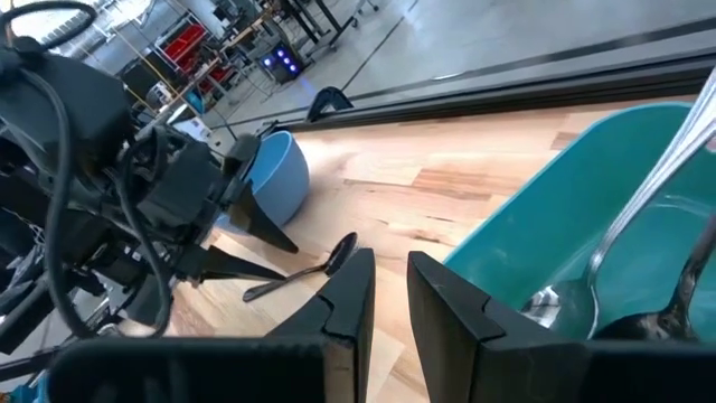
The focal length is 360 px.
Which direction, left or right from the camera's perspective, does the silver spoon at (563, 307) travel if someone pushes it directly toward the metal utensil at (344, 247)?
Left
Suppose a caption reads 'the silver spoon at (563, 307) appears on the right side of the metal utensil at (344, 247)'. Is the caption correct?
Yes
